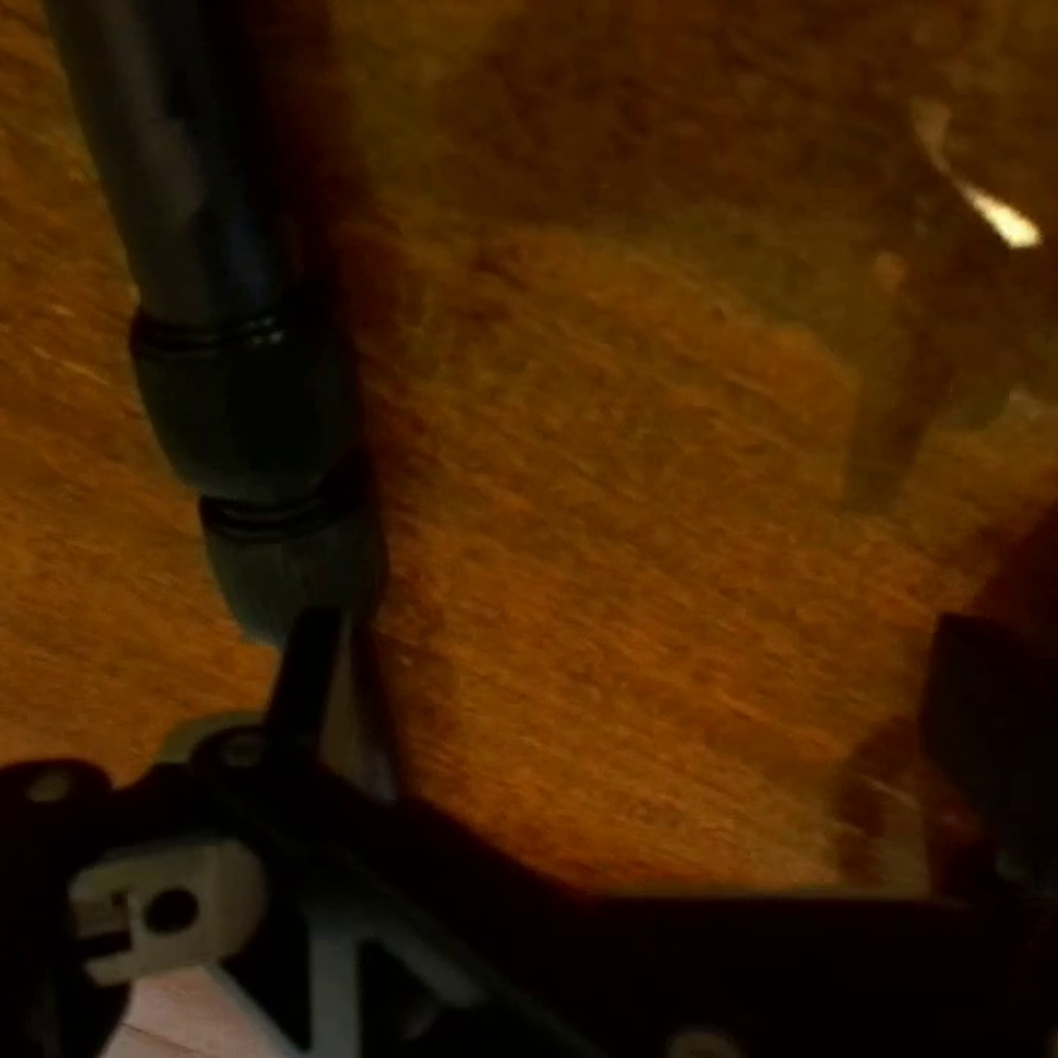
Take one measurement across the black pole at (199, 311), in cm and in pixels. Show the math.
Real size: about 2.9 cm
Endpoints: (130, 331), (309, 282)
Apparent size = sqrt((309 - 130)^2 + (331 - 282)^2) = 186 px
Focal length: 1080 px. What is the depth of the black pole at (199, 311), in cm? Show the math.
Depth = focal length * real size / apparent size = 1080 * 2.9 / 186 = 16.8 cm
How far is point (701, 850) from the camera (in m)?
0.26
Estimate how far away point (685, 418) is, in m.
0.18
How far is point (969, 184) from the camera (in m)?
0.15
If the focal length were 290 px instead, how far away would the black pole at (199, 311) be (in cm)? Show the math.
Depth = focal length * real size / apparent size = 290 * 2.9 / 186 = 4.5 cm
